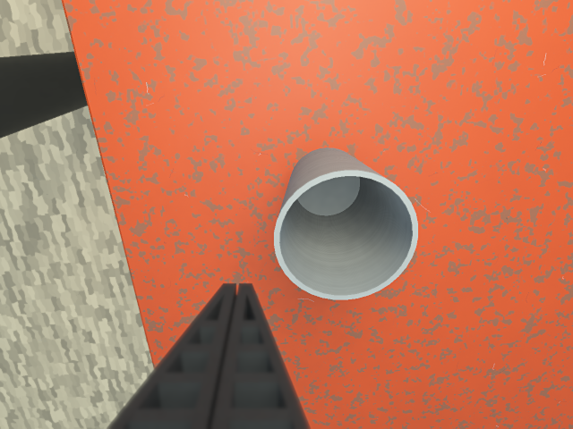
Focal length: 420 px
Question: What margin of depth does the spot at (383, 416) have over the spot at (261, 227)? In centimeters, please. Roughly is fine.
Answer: 8 cm.

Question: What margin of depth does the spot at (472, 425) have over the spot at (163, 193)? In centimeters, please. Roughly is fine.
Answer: 10 cm.

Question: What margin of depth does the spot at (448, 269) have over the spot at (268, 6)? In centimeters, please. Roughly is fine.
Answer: 8 cm.

